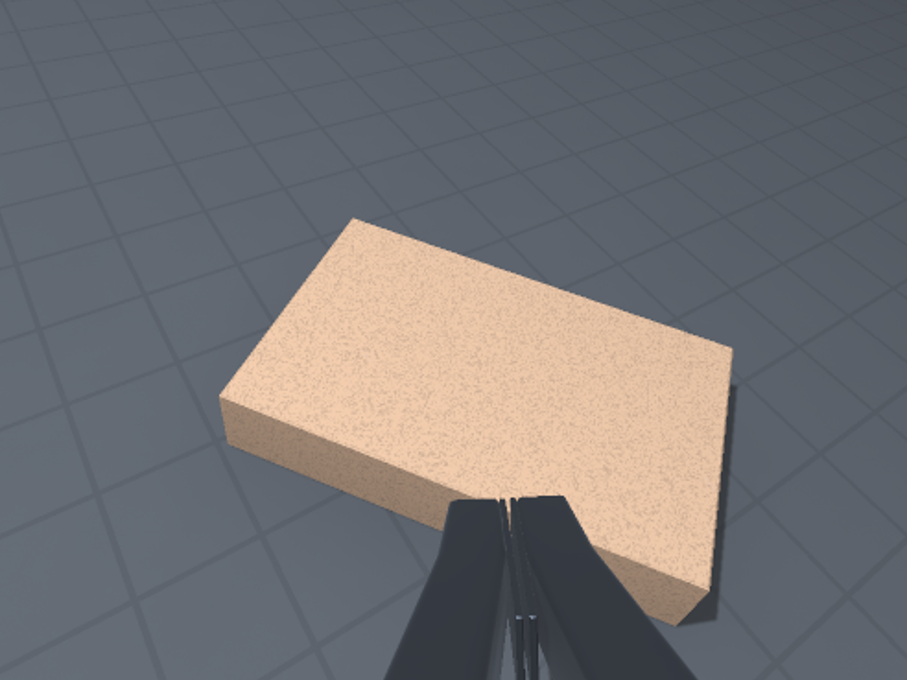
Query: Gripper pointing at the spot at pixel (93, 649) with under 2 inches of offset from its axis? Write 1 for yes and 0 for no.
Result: 0
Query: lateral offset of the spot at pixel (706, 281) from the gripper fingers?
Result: Probably 4.3 inches to the right.
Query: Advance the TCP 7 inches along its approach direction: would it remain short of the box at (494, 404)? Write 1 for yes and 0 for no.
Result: 0
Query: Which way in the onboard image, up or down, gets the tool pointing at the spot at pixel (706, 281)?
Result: Up, in its own frame.
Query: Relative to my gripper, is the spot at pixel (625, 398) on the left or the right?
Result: Going by the photo, right.
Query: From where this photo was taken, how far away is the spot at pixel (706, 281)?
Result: About 13.2 inches from the camera.
